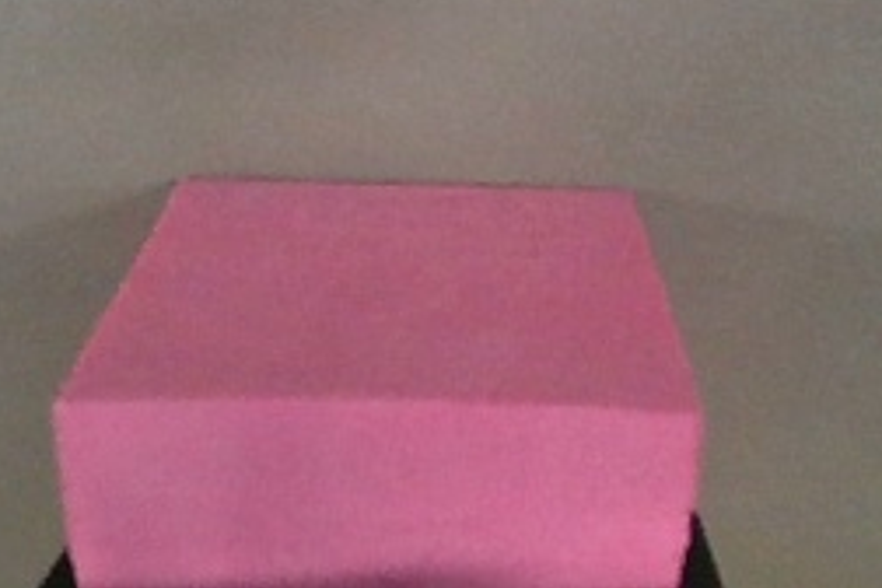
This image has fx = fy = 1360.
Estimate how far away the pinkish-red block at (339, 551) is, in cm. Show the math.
Physical span ≈ 5.8 cm
Endpoints: (71, 551), (680, 551)
Span in pixels = 680 − 71 = 609 px
Distance from the camera = focal length × physical span ÷ span in pixels = 1360 × 5.8 ÷ 609 = 13.0 cm
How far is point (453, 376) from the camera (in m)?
0.13
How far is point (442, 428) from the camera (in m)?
0.12
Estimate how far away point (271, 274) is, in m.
0.15
